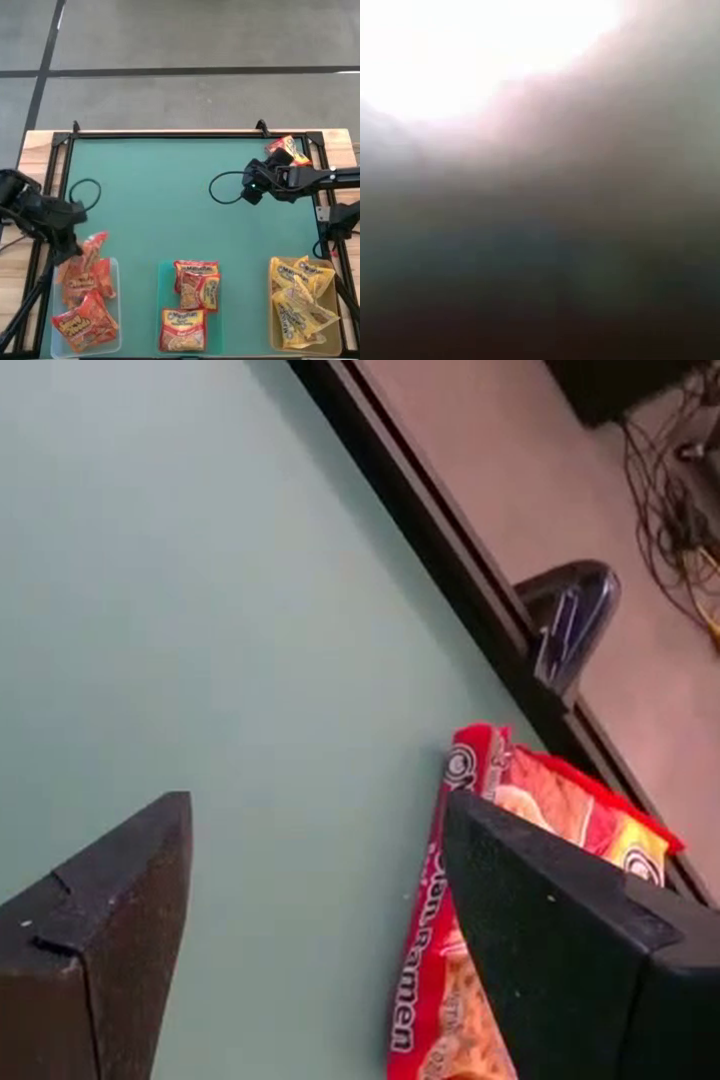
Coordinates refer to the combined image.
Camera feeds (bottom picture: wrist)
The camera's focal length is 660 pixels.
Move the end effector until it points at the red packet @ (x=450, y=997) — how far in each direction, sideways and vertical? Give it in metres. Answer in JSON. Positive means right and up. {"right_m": 0.044, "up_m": -0.097}
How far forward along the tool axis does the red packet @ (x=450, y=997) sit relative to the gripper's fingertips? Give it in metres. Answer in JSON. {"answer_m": 0.066}
